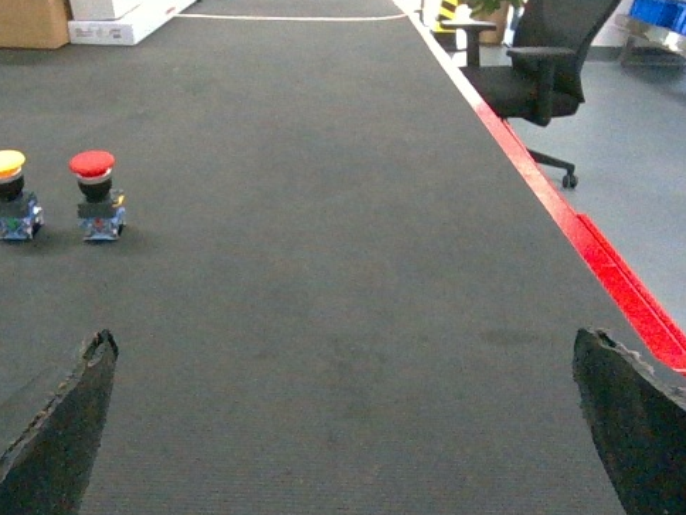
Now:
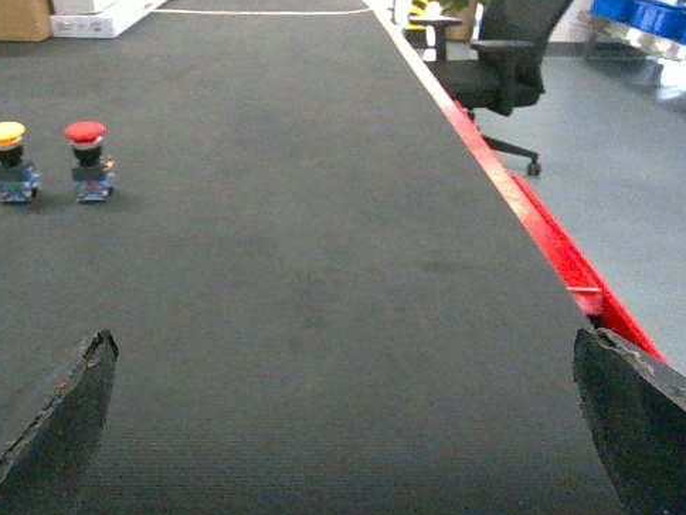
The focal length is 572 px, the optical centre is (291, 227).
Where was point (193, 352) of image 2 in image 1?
[211, 449]
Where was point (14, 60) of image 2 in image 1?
[29, 69]
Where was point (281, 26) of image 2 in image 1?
[310, 33]
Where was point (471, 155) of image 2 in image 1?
[528, 188]
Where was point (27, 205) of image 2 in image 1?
[27, 243]
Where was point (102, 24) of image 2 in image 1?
[122, 31]
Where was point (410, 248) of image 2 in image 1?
[466, 309]
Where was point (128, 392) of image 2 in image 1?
[130, 506]
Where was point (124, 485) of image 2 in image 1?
out of view
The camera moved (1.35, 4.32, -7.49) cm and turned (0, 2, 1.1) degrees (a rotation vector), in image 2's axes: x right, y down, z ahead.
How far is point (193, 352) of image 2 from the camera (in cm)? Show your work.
In image 1: (211, 449)
Lens distortion: small
With the camera's turn undone = (211, 449) rotated by (0, -2, -1.1) degrees = (195, 452)
Disparity in y = 452 - 352 = 100 px
Pixels from centre = 452 - 227 = 225 px
Depth = (focal length · move down - pixels from centre · move ahead) / disparity = (572 · 4.32 - 225 · (-7.49)) / 100 = (2471.04 - (-1685.25)) / 100 = 4156.29 / 100 = 41.6 cm
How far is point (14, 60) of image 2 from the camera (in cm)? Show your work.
In image 1: (29, 69)
Lens distortion: small
With the camera's turn undone = (29, 69) rotated by (0, -2, -1.1) degrees = (1, 72)
Disparity in x = 1 - 14 = -13 px
Pixels from centre = 1 - 291 = -290 px
Depth = (focal length · move right - pixels from centre · move ahead) / disparity = (572 · 1.35 - (-290) · (-7.49)) / (-13) = (772.2 - 2172.1) / (-13) = -1399.9 / (-13) = 107.7 cm
